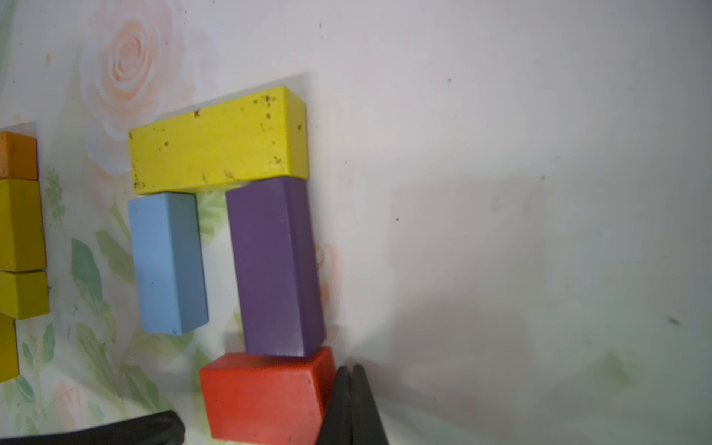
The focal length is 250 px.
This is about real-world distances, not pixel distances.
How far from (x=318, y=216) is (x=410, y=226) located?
36 mm

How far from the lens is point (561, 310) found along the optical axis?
7.3 cm

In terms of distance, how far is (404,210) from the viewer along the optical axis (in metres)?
0.088

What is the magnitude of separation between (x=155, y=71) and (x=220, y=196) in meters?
0.073

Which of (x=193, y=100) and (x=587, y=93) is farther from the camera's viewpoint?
(x=193, y=100)

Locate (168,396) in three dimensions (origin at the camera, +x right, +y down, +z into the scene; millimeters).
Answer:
(-103, 88, 143)

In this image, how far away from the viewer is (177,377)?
0.139 metres

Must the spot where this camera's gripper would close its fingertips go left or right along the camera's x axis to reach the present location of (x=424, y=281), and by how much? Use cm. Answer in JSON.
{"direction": "right", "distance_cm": 2.5}

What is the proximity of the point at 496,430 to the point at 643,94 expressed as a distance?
99 mm

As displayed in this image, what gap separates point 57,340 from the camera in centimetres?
18.6

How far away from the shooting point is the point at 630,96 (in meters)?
0.065

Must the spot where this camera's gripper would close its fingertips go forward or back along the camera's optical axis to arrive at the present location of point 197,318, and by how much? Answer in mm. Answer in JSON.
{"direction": "forward", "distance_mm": 26}

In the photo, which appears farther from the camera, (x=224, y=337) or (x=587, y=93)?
(x=224, y=337)

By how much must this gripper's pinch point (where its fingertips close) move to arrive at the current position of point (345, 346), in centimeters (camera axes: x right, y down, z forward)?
(-0.2, -0.8, 0.5)

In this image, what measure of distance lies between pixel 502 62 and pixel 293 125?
6.9cm

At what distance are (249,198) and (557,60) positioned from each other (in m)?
0.104

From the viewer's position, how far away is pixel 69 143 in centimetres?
16.2

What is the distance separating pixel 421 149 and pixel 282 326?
0.077m

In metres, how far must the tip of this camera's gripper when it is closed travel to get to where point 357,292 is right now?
0.029

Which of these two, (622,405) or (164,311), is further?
(164,311)

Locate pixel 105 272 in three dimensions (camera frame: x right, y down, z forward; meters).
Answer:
(-0.153, 0.024, 0.157)

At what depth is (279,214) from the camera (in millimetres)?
90

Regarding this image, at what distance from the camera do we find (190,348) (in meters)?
0.133

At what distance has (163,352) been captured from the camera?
14.1cm

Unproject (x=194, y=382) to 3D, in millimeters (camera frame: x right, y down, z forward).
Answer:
(-83, 75, 134)
